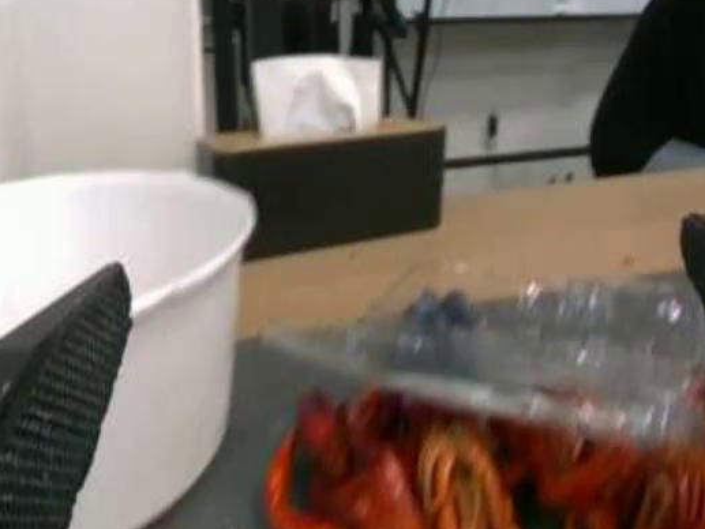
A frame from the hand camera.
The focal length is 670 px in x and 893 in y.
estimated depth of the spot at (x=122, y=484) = 296 mm
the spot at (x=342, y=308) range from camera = 534 mm
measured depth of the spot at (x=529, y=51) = 2845 mm
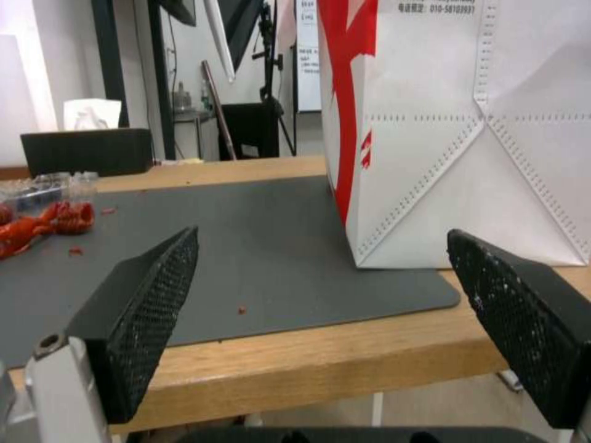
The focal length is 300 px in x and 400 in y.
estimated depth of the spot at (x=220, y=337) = 183 mm
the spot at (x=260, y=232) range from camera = 325 mm
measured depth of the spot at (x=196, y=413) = 160 mm
